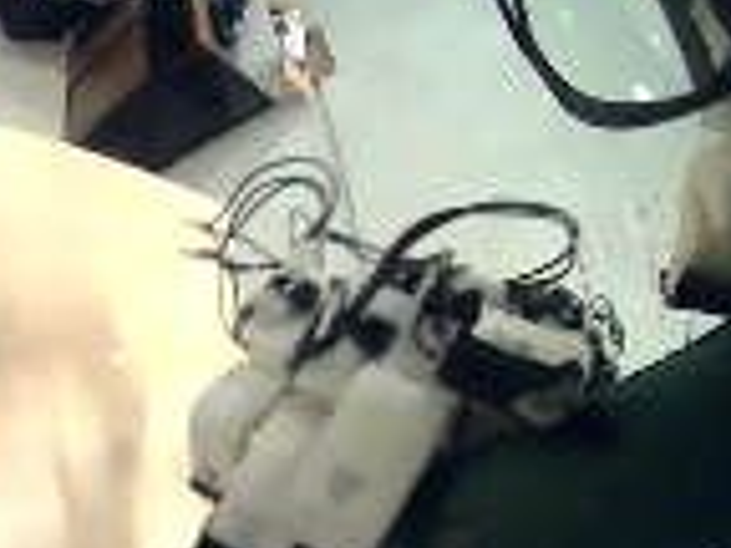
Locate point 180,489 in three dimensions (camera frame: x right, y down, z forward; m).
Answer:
(-0.283, 0.319, 0.471)

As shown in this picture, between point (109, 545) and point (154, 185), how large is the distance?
24.22 inches

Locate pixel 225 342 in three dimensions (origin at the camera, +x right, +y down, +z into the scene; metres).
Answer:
(-0.271, 0.124, 0.716)

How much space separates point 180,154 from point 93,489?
4.842 feet

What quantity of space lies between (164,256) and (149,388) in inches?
9.57

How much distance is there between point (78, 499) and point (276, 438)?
17.83 inches

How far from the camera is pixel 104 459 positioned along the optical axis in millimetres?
371

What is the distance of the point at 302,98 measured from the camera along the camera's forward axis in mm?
1430

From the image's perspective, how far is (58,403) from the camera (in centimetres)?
34.4

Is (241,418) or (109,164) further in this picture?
(109,164)

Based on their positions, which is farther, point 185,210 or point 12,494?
point 185,210

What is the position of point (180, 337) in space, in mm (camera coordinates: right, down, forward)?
(-309, 91, 595)

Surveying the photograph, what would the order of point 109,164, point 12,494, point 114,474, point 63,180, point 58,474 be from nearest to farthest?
point 12,494, point 58,474, point 114,474, point 63,180, point 109,164

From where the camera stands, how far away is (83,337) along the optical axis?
1.368 ft

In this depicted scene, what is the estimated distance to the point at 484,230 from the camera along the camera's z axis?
3.772 feet

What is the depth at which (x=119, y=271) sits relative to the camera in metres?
0.52

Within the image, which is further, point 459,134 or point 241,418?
point 459,134

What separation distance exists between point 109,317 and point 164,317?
11.5 centimetres

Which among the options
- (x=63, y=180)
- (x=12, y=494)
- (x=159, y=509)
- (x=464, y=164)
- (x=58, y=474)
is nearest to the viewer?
(x=12, y=494)

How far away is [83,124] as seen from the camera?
1.22 meters

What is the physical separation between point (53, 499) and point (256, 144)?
1374 millimetres

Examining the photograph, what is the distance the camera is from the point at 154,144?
1.41 m

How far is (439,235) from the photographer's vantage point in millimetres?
1180
